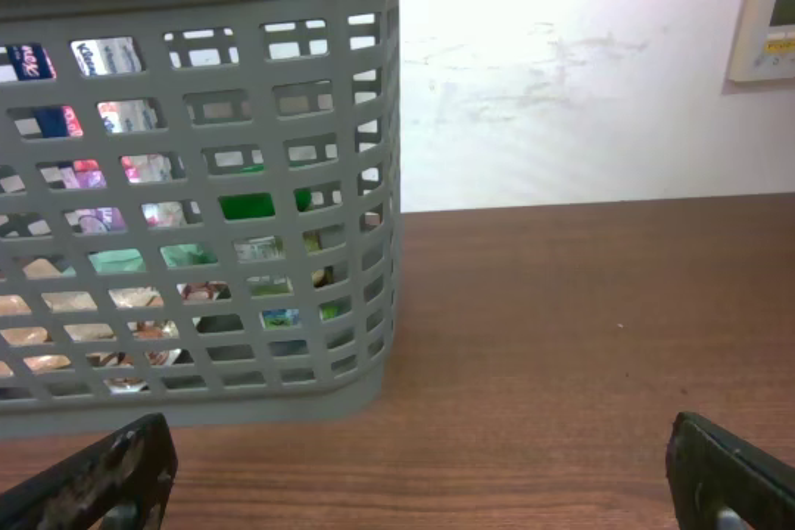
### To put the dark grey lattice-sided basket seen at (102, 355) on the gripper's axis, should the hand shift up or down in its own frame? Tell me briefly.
The gripper should go down.

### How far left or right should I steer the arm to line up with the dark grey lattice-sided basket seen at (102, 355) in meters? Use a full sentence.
To be in line with the dark grey lattice-sided basket, the fingertips should slide 0.202 m left.

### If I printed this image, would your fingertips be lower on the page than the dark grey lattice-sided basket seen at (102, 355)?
Yes.

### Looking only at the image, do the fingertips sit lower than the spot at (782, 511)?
No.

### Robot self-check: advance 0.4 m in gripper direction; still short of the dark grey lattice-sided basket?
no

